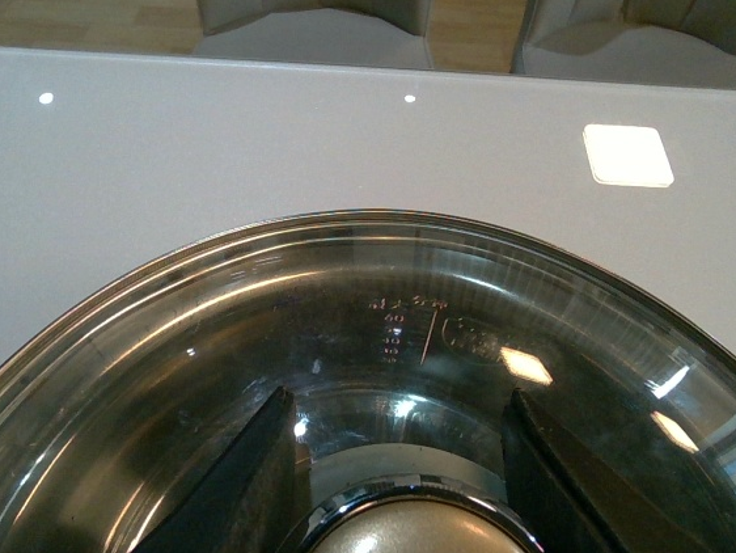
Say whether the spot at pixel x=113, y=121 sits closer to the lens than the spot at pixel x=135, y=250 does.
No.
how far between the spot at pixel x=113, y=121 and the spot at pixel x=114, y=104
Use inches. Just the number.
0.9
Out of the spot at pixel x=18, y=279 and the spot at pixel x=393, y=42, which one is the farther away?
spot at pixel x=393, y=42
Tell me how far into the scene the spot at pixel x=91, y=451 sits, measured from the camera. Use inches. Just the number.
5.9
